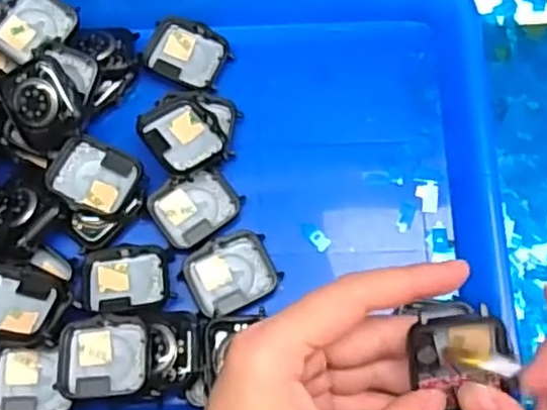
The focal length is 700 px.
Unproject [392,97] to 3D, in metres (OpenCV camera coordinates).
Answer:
(0.067, -0.060, 0.391)

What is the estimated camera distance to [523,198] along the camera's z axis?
374 mm

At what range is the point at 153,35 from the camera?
0.399m

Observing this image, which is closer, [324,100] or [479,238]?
[479,238]

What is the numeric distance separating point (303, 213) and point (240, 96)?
7.6cm

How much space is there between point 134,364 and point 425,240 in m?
0.161

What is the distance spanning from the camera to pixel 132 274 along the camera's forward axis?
0.363m

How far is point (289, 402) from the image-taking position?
0.247 meters

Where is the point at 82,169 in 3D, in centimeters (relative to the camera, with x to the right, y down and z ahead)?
(-10.0, -1.9, 36.9)

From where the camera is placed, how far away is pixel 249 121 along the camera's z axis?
39.1 centimetres

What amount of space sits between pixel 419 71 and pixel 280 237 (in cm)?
12.1

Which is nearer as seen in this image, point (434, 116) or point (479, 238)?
point (479, 238)

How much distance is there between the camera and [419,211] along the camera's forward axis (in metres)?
0.374

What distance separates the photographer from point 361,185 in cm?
38.1

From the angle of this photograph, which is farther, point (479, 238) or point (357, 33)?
point (357, 33)

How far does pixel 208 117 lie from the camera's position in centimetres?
37.9

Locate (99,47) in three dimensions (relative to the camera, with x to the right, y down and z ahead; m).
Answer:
(-0.095, -0.086, 0.385)

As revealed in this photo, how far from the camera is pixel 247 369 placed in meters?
0.245

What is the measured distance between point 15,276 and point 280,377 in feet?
0.553

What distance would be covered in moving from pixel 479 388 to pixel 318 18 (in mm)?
225

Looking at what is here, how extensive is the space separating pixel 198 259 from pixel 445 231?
131mm
